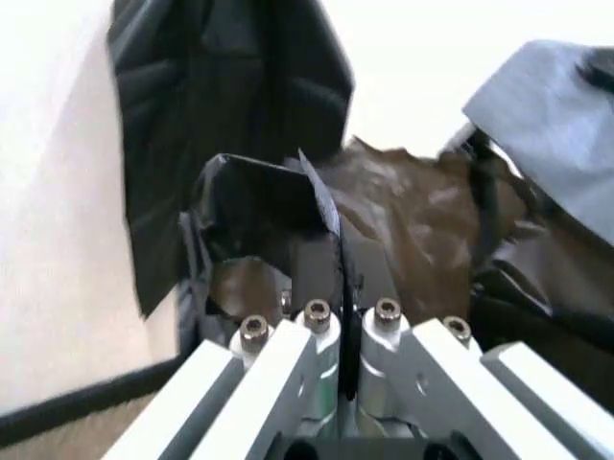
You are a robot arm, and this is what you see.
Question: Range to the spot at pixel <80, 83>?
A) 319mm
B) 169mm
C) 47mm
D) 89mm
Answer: A

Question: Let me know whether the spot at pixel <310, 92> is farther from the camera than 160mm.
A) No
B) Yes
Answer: B

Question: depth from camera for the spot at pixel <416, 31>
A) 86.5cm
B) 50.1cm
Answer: B

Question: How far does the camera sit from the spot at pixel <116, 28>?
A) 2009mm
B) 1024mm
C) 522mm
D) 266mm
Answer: D

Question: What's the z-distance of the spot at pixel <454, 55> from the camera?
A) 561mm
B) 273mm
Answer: A

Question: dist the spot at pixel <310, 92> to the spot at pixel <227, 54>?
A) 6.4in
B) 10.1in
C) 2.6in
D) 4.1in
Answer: D

